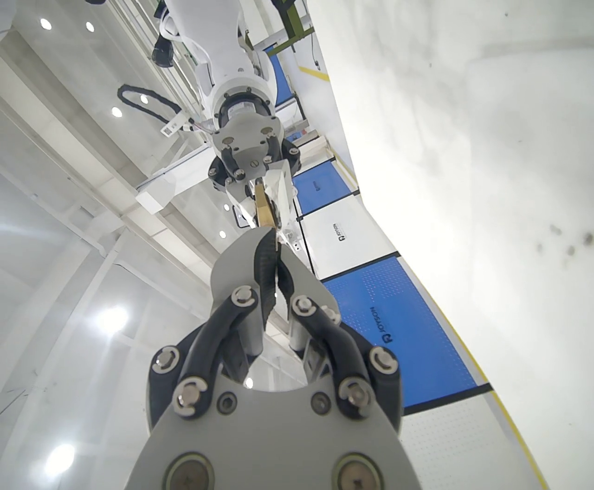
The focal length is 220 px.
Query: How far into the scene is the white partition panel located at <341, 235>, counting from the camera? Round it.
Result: 306 cm, roughly.
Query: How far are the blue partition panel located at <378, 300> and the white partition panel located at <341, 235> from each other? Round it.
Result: Estimated: 107 cm.
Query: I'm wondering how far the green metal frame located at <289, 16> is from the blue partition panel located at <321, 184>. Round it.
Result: My estimate is 290 cm.
